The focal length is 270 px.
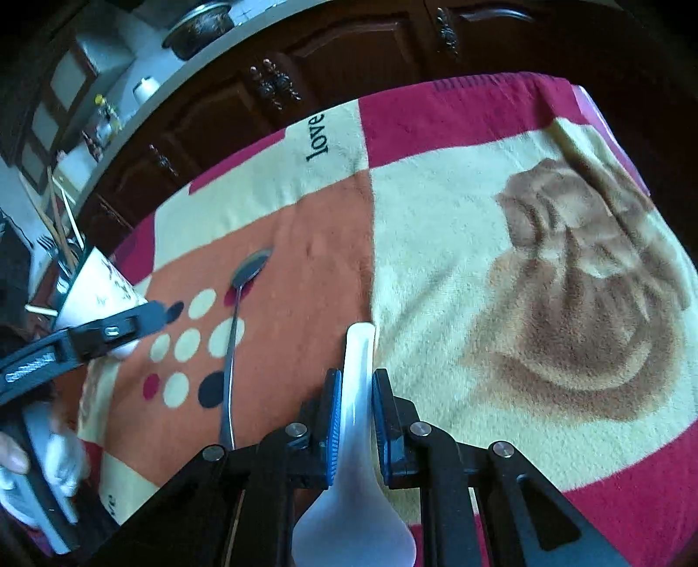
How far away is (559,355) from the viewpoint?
0.097 meters

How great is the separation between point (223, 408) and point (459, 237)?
7.41 inches

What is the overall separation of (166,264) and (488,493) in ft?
1.334

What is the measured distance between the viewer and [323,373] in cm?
14.2

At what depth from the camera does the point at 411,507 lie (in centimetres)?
9.1

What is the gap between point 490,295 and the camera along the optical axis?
12.6 cm

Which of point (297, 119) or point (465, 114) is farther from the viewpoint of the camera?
point (297, 119)

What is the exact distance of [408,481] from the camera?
65mm

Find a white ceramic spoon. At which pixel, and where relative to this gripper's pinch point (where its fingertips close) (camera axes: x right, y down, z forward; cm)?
[356,489], offset (0.1, 3.6, -3.8)

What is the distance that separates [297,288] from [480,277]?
0.388 feet

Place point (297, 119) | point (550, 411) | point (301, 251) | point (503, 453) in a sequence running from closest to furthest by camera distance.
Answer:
1. point (503, 453)
2. point (550, 411)
3. point (301, 251)
4. point (297, 119)

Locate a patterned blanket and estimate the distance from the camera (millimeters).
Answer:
(545, 284), 115 millimeters

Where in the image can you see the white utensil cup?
[98, 297]

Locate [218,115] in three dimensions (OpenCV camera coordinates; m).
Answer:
(-0.345, -0.506, 0.501)

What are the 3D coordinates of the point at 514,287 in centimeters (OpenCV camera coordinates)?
(8.6, -1.2, 12.3)

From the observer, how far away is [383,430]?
8.0 cm

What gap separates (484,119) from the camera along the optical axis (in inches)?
6.97

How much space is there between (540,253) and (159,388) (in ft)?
1.020

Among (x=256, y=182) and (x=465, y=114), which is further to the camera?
(x=256, y=182)

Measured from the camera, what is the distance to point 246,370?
16.5cm
